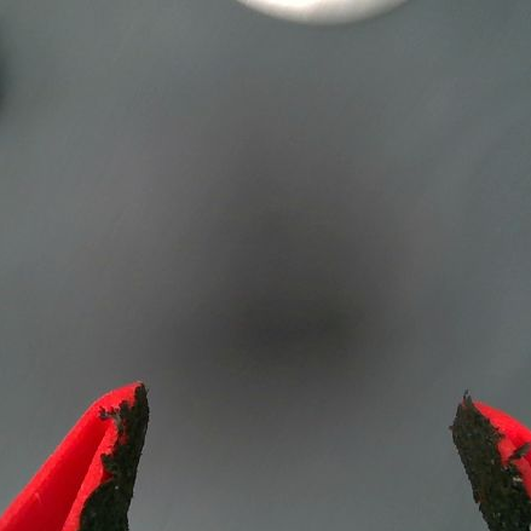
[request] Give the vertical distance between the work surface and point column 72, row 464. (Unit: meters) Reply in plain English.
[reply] It's 0.143 m up.
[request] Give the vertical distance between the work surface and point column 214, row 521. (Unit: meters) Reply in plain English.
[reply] It's 0.000 m up.
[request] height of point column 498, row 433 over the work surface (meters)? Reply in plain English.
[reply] Its height is 0.144 m.
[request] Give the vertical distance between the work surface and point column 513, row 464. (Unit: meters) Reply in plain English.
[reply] Its height is 0.149 m.
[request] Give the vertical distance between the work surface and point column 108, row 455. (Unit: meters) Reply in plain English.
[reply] Its height is 0.142 m.
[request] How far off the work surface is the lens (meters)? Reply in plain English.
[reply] The camera is at 0.209 m.
